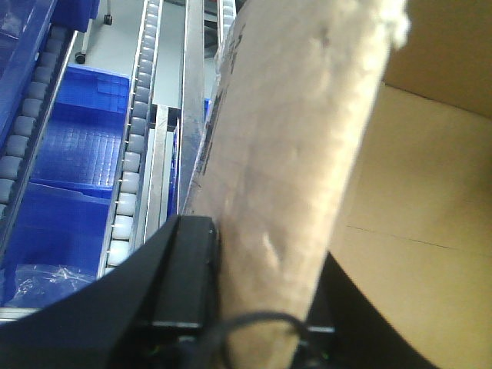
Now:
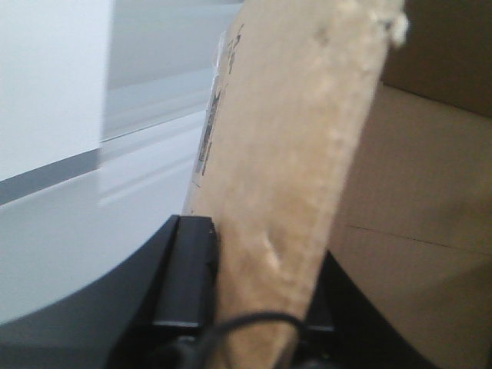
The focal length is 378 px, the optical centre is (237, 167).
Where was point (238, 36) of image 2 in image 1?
[240, 36]
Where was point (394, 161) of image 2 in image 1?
[394, 162]
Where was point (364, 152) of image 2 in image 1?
[364, 153]
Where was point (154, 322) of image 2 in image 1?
on the gripper
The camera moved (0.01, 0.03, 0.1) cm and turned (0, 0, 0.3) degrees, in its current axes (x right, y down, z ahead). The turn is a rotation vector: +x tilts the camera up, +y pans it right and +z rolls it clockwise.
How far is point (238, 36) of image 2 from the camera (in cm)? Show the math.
Match in image 1: (240, 36)
Lens distortion: small
Without the rotation = (240, 36) rotated by (0, 0, -0.3) degrees = (239, 36)
Shift in x = 239 - 238 = 1 px, too small to triangulate
Estimated depth ≈ 18.3 cm
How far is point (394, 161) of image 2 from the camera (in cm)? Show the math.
Match in image 1: (394, 162)
Lens distortion: small
Without the rotation = (394, 162) rotated by (0, 0, -0.3) degrees = (394, 161)
Shift in x = 394 - 394 = 0 px, too small to triangulate
Estimated depth ≈ 34.1 cm
